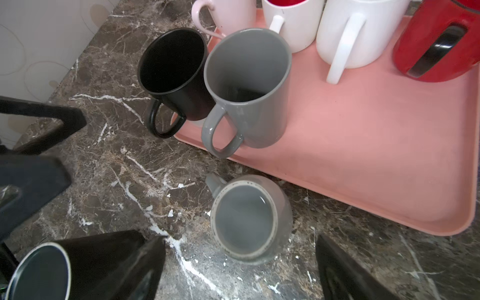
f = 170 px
Q1. Would the handle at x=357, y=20 appear on the left or right if this photo were shown mirrored?
A1. Left

Q2. Viewing the camera frame through a mirror by mistake, on which side of the gripper would the handle seem to be, right or left?
A2. Left

